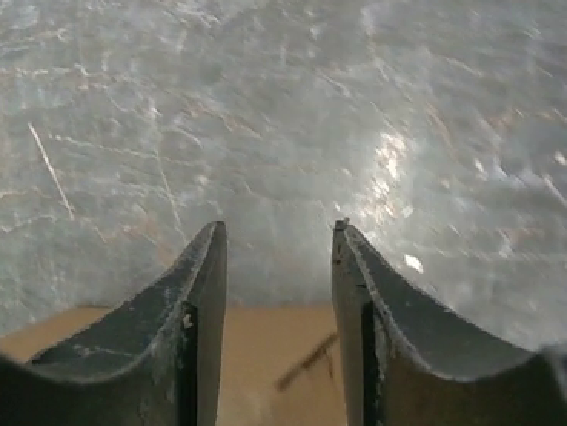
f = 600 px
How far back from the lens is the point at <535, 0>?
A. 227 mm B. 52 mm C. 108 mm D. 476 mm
A
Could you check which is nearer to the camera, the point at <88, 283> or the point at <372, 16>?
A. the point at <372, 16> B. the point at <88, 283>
A
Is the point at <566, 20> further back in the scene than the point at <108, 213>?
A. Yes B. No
B
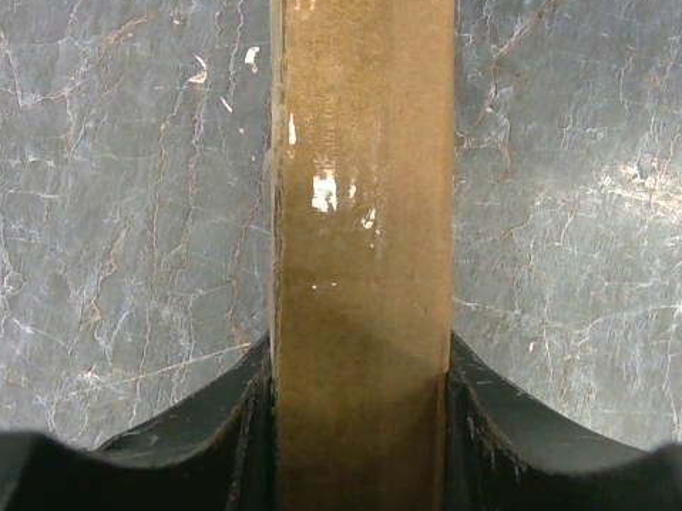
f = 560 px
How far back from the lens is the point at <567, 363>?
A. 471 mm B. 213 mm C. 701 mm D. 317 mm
B
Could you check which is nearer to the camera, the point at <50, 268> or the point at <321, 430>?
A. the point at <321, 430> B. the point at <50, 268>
A
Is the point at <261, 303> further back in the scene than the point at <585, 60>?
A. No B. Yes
B
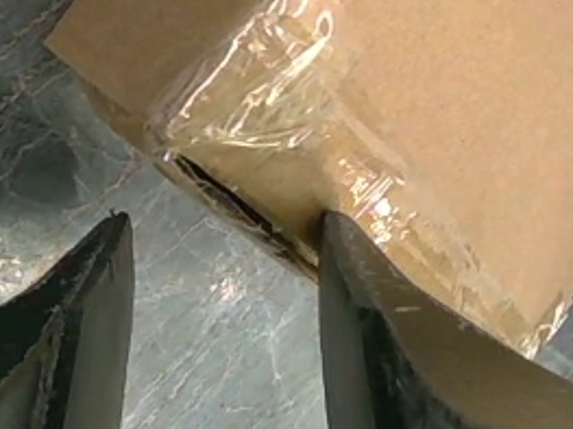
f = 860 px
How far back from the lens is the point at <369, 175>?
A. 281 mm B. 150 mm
B
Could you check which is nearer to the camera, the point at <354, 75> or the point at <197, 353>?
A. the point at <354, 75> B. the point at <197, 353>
A
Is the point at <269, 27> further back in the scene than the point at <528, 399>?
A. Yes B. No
A
